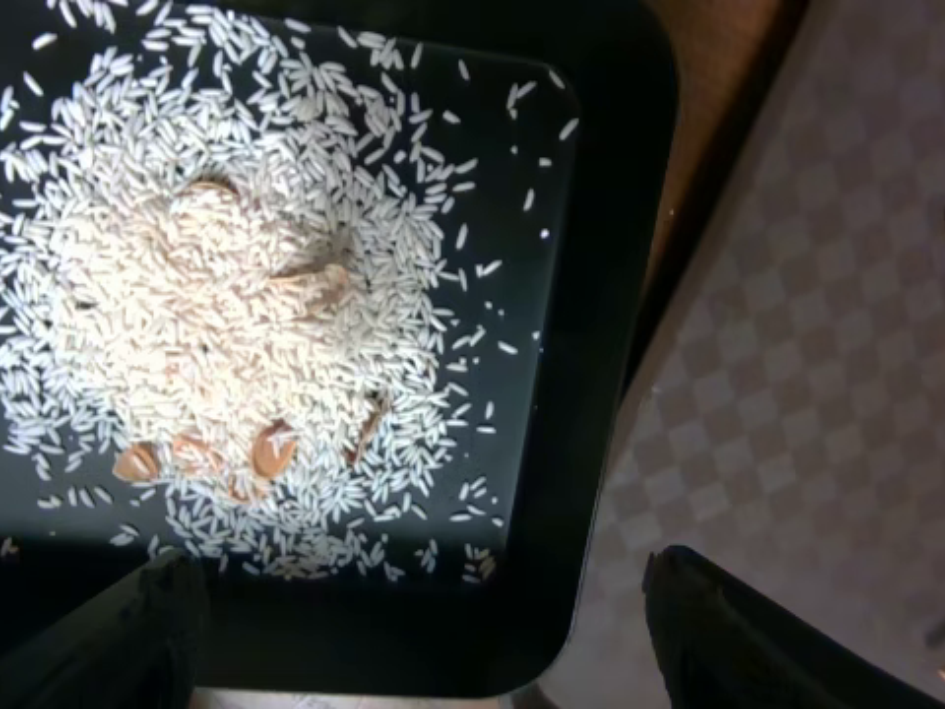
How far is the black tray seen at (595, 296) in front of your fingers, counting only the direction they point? 9.3 cm
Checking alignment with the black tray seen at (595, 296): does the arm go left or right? Right
